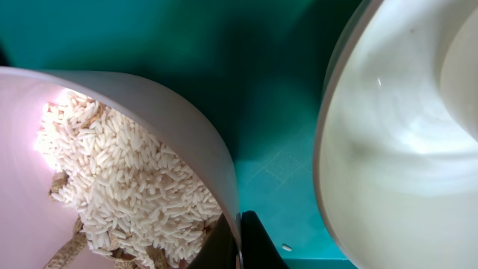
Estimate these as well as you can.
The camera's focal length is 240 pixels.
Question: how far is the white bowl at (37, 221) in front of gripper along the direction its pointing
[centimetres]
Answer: 1.4 centimetres

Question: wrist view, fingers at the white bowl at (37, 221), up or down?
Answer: Down

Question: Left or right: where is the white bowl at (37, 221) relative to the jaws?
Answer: Left

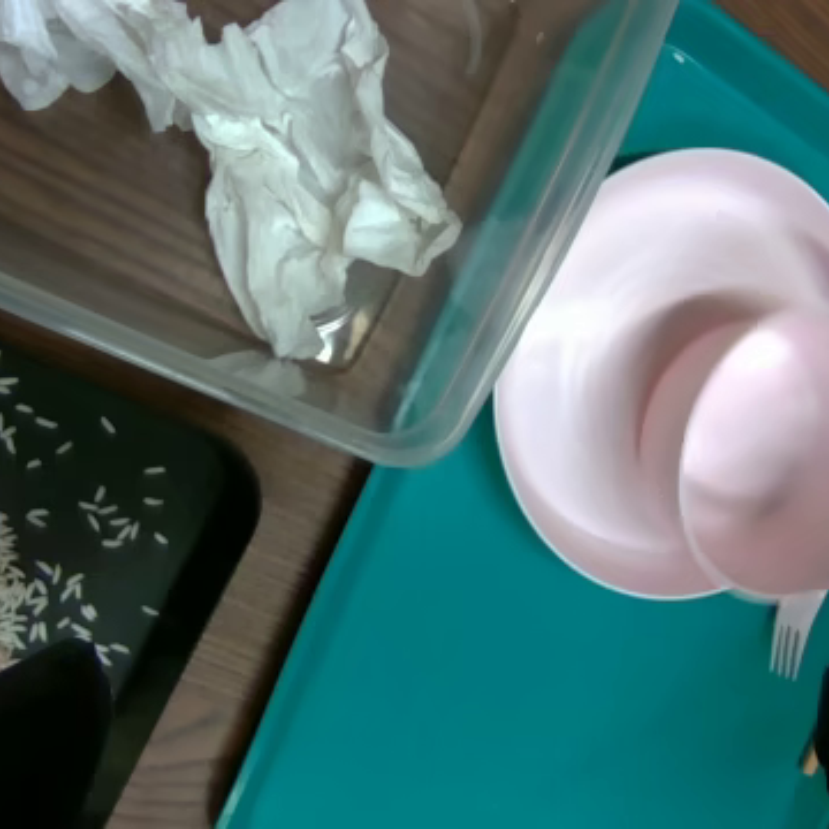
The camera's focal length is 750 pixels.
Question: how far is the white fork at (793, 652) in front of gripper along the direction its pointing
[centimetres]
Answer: 20.8 centimetres

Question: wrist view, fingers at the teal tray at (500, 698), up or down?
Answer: Down

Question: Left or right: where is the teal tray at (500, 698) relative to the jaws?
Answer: Right

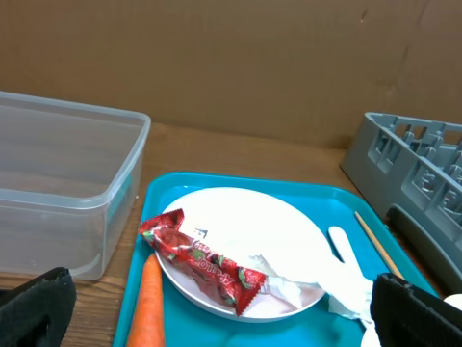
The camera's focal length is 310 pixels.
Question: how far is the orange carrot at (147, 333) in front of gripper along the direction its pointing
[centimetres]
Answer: 7.7 centimetres

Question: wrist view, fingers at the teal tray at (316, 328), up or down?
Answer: Down

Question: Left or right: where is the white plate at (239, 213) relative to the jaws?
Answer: Right

